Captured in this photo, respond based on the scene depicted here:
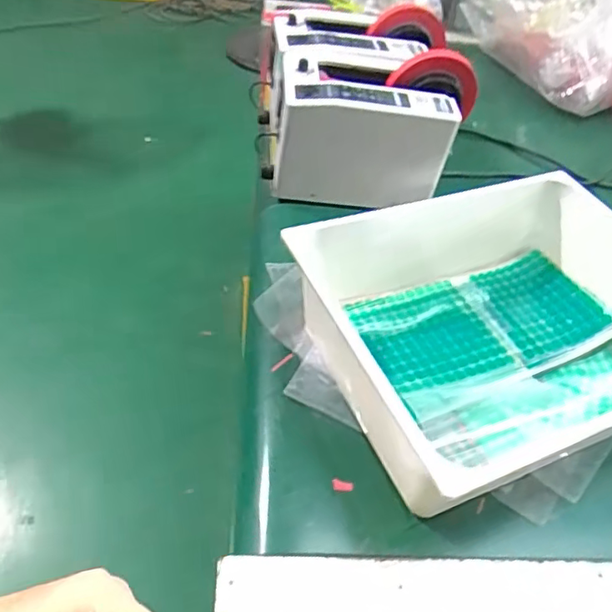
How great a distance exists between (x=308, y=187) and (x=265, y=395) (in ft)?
1.014

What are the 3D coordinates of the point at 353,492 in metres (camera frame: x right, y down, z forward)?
(0.041, 0.161, 0.490)

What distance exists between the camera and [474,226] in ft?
2.094

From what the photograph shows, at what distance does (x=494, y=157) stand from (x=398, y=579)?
2.510 ft

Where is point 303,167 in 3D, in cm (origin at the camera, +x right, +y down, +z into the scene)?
(-0.3, -17.4, 71.4)

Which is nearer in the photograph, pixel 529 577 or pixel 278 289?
pixel 529 577

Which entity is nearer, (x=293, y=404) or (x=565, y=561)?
(x=565, y=561)

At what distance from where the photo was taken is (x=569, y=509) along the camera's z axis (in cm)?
49.6

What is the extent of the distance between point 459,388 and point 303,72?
0.423m

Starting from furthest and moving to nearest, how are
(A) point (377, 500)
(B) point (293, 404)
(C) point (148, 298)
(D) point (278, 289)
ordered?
1. (C) point (148, 298)
2. (D) point (278, 289)
3. (B) point (293, 404)
4. (A) point (377, 500)

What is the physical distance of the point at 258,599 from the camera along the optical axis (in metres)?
0.421

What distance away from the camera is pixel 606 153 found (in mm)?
1169

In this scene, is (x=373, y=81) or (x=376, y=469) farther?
(x=373, y=81)

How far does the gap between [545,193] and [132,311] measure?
46.71 inches

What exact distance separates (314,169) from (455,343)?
0.945 ft

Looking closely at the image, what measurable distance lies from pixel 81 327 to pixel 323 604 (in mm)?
1337

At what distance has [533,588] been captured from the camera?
449 millimetres

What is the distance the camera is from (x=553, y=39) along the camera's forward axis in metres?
0.964

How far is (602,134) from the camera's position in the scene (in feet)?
3.731

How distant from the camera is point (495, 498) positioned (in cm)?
49.7

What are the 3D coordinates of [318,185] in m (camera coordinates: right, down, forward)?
(0.017, -0.156, 0.736)

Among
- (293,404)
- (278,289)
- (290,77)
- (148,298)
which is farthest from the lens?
(148,298)

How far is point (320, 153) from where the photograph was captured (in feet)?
2.300
